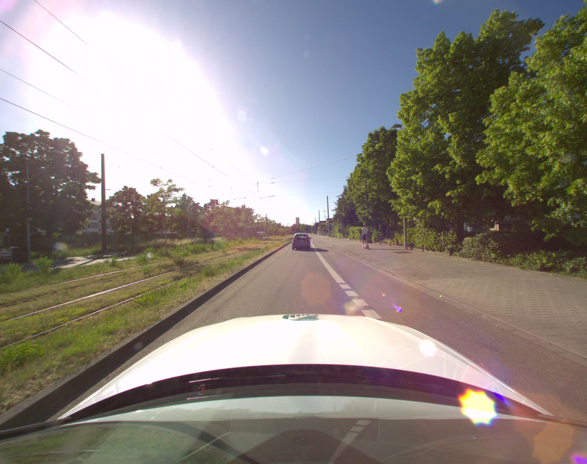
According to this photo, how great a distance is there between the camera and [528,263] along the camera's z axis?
7254 mm

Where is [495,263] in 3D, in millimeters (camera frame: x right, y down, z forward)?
(7372, 1217, 8191)

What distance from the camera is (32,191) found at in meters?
19.9

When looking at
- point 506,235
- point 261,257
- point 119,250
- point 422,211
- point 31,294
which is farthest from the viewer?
point 119,250

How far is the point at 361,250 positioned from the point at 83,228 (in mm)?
30335

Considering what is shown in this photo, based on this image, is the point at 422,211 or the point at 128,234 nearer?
the point at 422,211

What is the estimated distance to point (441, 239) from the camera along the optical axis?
11.6m

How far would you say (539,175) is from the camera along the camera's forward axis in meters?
5.70

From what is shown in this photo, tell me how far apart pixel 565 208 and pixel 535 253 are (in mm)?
1633

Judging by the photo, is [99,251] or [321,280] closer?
[321,280]

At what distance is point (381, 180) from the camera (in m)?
19.8

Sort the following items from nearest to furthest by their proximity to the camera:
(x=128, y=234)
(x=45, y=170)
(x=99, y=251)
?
(x=45, y=170)
(x=99, y=251)
(x=128, y=234)

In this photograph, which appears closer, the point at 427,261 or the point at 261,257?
the point at 427,261

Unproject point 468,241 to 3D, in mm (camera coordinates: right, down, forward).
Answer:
(7569, 464, 9735)

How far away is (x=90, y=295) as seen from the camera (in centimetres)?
616

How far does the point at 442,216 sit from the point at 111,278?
15.5 m

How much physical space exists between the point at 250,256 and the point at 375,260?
7.29m

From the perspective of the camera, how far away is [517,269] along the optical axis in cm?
699

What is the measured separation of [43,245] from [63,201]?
776cm

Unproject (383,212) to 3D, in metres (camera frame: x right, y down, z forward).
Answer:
(8.08, -1.69, 20.63)

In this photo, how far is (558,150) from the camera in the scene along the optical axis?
464 cm

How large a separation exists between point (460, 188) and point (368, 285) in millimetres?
6304

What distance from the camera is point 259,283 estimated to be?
262 inches
